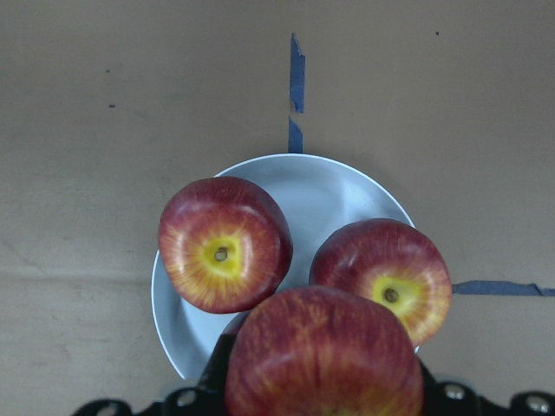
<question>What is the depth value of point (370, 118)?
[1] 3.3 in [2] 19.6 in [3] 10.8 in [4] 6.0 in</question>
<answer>3</answer>
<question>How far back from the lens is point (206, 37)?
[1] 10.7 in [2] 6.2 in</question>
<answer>1</answer>
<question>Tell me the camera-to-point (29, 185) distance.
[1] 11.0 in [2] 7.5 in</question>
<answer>1</answer>
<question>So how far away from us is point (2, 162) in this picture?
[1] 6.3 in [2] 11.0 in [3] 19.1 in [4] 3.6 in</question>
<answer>2</answer>
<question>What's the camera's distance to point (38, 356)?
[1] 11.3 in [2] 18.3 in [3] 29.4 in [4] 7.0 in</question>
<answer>1</answer>
